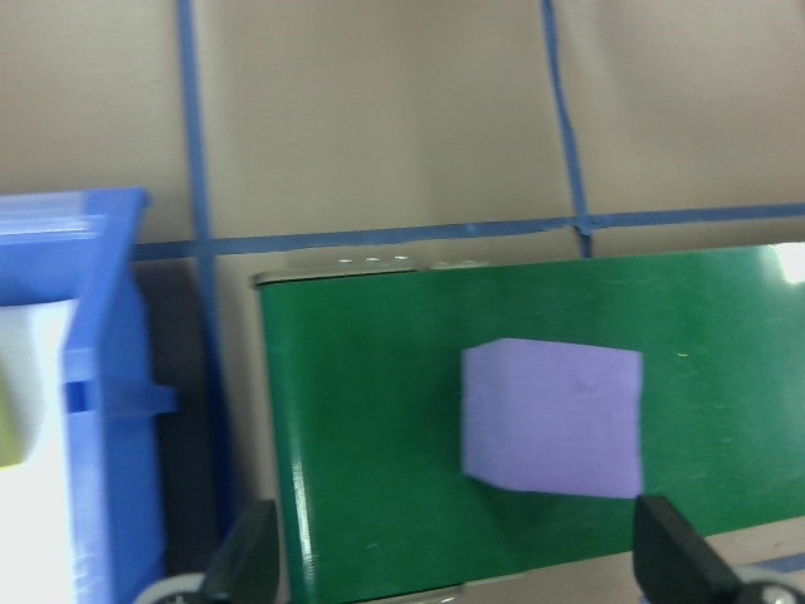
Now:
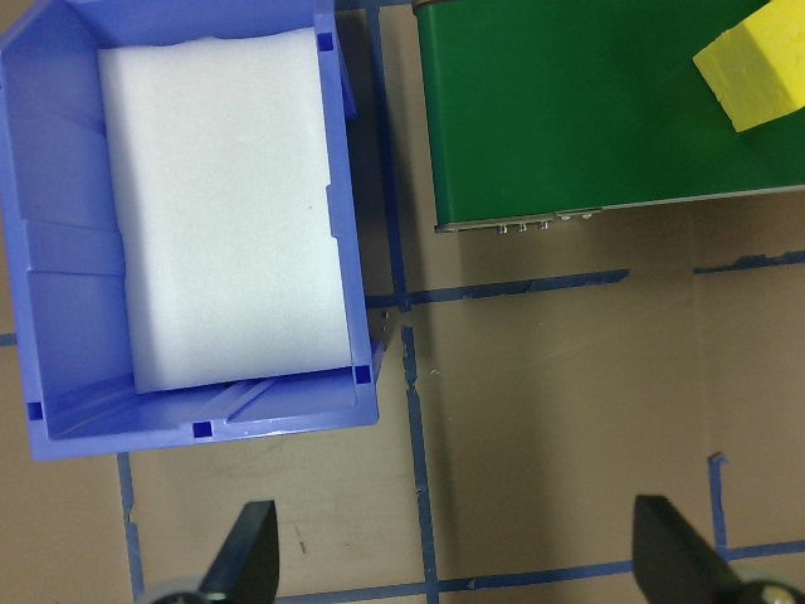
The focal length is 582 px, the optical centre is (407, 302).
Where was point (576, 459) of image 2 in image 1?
out of view
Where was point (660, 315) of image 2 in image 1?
out of view
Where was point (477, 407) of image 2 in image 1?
out of view
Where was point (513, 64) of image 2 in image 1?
[395, 368]
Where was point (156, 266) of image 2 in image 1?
out of view
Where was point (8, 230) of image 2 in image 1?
out of view
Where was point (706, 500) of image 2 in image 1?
out of view
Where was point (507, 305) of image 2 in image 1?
out of view
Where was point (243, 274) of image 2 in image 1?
out of view
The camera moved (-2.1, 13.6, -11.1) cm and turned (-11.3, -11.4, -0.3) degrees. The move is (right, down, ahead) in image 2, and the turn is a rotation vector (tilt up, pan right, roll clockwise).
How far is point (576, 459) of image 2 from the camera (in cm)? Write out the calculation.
Match in image 1: out of view, so can't triangulate
Estimated depth ≈ 47.2 cm
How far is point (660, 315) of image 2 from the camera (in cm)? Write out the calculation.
Match in image 1: out of view, so can't triangulate
Estimated depth ≈ 46.5 cm
